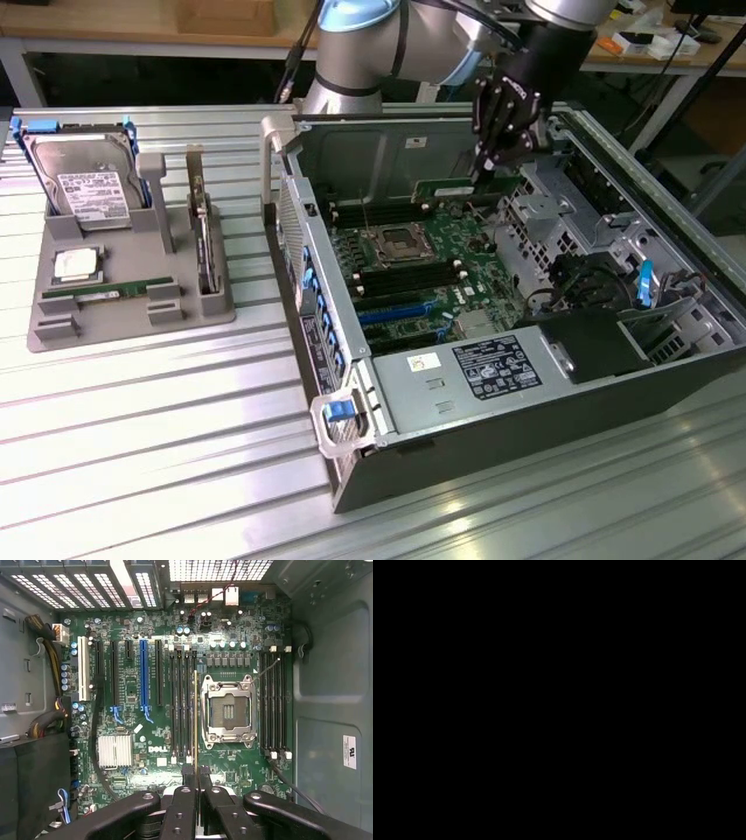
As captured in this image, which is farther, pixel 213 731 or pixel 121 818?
pixel 213 731

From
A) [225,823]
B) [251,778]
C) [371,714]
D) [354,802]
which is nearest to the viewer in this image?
[225,823]

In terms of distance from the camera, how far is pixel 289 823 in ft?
0.28

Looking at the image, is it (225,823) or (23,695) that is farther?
(23,695)

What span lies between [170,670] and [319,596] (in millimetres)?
197

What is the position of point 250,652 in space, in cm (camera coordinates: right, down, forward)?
(8.9, -7.0, 32.0)

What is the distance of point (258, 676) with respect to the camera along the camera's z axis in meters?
0.30

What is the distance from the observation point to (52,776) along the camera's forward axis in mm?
255

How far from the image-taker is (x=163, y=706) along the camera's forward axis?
32.0cm

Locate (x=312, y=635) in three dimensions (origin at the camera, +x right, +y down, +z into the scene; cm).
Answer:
(15.6, -8.3, 27.9)

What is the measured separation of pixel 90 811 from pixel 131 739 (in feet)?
0.38

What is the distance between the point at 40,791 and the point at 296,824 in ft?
0.81

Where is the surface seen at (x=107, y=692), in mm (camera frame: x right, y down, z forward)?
(-109, -15, 318)

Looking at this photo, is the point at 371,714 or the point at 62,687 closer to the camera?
the point at 371,714

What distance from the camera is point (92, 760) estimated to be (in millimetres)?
316

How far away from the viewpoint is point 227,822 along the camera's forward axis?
81mm

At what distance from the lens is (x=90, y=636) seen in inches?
12.16

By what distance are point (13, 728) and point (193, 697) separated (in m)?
0.21

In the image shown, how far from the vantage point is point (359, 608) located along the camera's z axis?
203 mm

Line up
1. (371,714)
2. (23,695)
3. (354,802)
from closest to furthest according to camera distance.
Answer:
(371,714) → (354,802) → (23,695)

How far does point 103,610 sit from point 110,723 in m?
0.16

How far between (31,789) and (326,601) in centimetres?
36.3

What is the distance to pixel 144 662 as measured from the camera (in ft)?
1.03
